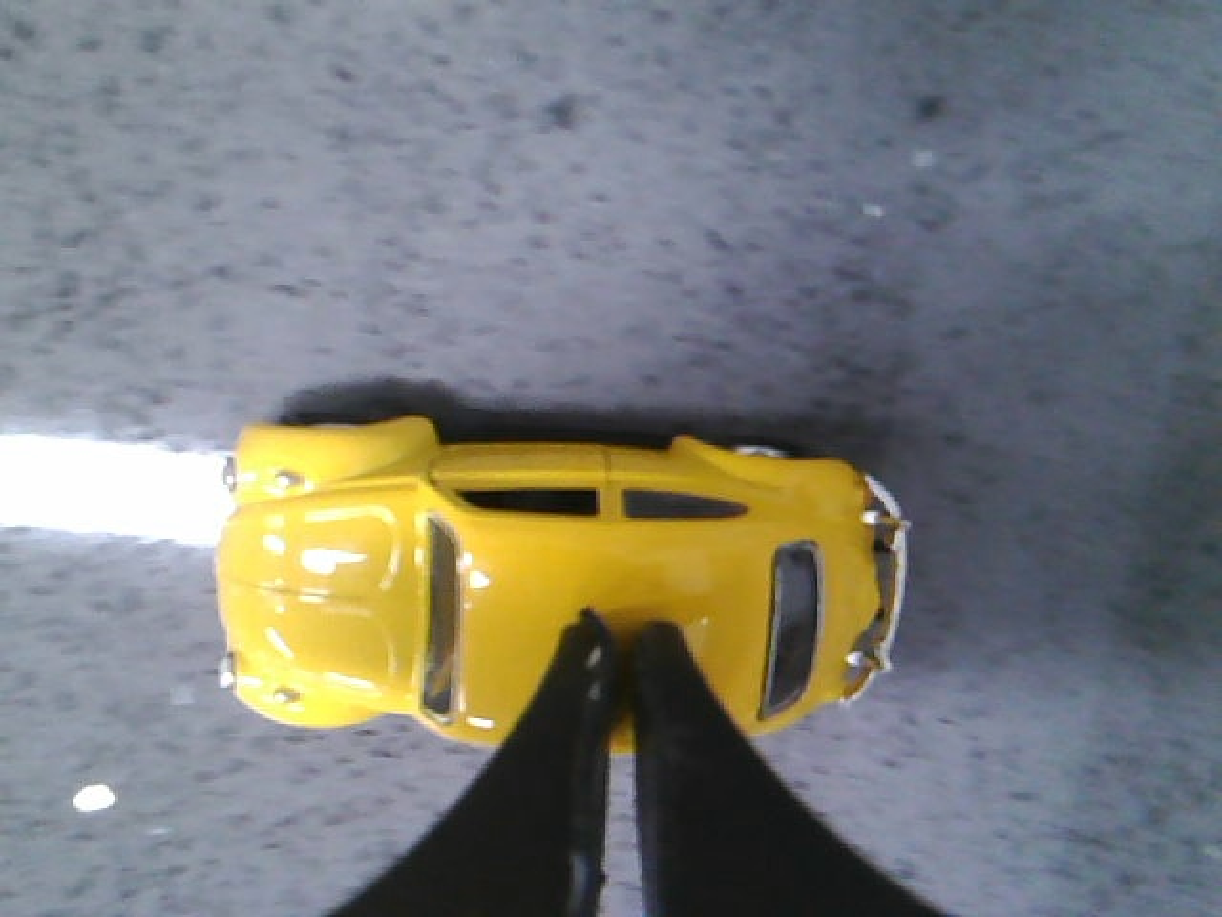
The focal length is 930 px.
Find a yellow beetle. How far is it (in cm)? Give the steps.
Pixel: (405, 574)
Opposite edges: (216, 563), (897, 612)
Size in pixels = sqrt((897 - 216)^2 + (612 - 563)^2) = 683 px
Actual size ≈ 9.9 cm
Distance from the camera = focal length * actual size / size in pixels = 930 * 9.9 / 683 = 13.5 cm
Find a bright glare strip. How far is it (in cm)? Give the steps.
Pixel: (62, 486)
Opposite edges: (109, 533), (118, 444)
Size in pixels = sqrt((118 - 109)^2 + (533 - 444)^2) = 89 px
Actual size ≈ 1.5 cm
Distance from the camera = focal length * actual size / size in pixels = 930 * 1.5 / 89 = 15.7 cm
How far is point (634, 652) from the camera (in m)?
0.107
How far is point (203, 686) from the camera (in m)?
0.161
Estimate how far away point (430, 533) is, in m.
0.125
